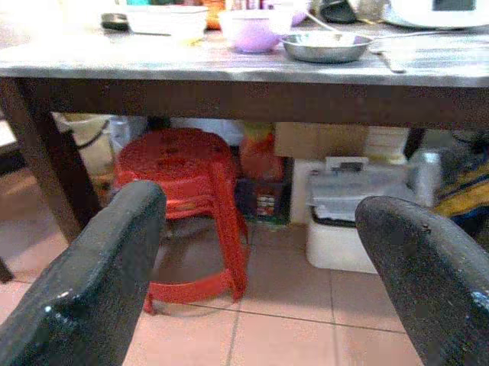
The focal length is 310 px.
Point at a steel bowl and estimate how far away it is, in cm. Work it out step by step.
Location: (304, 51)
Edge pixels: (283, 44), (365, 49)
Apparent size = sqrt((365 - 283)^2 + (49 - 44)^2) = 82 px
True size ≈ 12.7 cm
Distance = focal length * true size / apparent size = 310 * 12.7 / 82 = 48.0 cm
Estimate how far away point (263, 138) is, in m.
1.103
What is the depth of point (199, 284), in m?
0.843
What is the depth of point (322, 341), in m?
0.821
